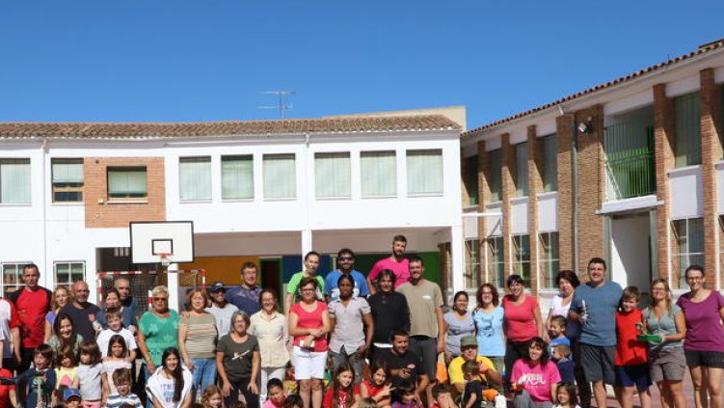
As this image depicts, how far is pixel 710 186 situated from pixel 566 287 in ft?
48.6

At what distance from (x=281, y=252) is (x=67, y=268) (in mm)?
8016

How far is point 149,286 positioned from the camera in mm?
30452

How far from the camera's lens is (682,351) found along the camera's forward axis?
1083cm

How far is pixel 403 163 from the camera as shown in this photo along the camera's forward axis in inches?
1318

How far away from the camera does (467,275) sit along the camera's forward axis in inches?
1446

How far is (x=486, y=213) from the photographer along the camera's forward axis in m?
35.7

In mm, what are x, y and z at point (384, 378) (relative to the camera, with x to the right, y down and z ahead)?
(238, 1896, 10237)

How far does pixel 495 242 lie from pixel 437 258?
9.36 feet

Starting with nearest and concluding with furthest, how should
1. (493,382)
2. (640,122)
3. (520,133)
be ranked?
1. (493,382)
2. (640,122)
3. (520,133)

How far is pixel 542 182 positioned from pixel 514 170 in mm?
1957

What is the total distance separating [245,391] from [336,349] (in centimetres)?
122

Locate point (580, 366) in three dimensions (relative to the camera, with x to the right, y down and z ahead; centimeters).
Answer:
(260, 194, 1145)

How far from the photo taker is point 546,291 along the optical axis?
3240 cm

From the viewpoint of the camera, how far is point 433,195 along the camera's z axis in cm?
3371

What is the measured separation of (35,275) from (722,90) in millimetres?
19476

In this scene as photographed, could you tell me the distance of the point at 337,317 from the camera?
11072 millimetres

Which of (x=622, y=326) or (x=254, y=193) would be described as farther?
(x=254, y=193)

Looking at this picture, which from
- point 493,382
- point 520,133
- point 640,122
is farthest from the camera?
point 520,133

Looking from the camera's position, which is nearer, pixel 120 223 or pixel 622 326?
pixel 622 326

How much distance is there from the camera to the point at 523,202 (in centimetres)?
3385

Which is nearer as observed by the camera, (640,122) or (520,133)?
(640,122)

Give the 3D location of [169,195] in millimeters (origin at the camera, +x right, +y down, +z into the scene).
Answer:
(-6635, -301, 31973)
